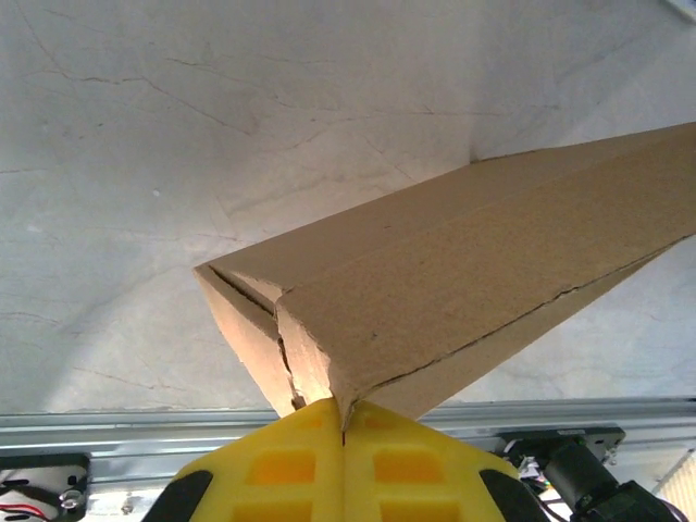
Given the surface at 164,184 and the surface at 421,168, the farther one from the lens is the surface at 421,168.
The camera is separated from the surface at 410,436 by 73 millimeters.
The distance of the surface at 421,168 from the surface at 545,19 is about 116 millimeters.
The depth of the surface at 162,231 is 258 millimeters.
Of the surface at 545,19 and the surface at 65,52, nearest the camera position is the surface at 65,52.
